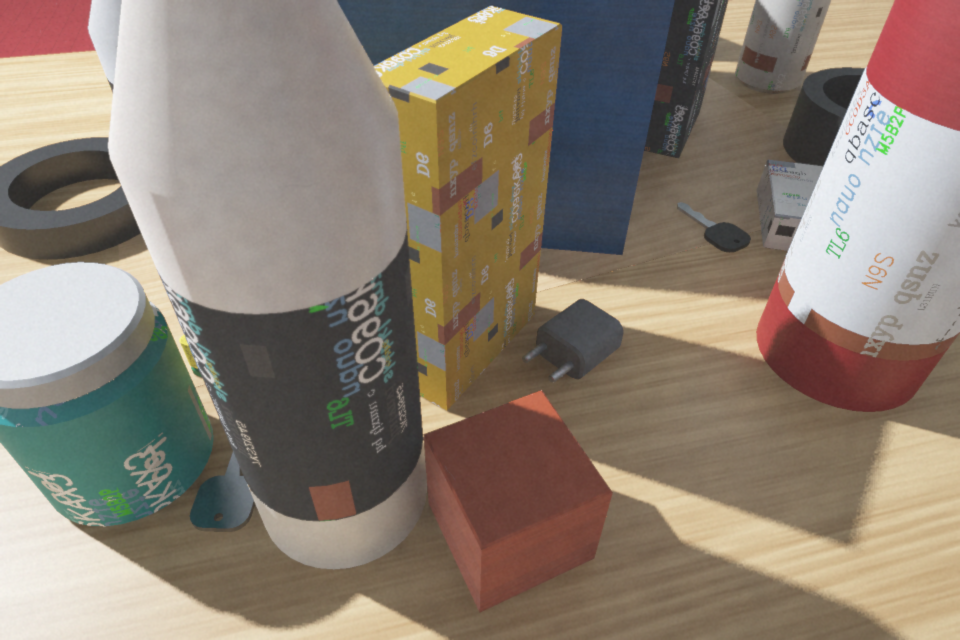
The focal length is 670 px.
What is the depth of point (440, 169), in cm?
24.7
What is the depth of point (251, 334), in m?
0.19
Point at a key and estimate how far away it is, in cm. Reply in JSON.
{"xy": [718, 232], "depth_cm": 45.5}
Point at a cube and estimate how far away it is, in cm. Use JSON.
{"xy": [514, 497], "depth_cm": 24.8}
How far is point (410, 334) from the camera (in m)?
0.23
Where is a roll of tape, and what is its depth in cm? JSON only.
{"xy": [66, 225], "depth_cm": 41.7}
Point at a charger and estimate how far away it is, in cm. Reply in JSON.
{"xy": [577, 339], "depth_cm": 35.2}
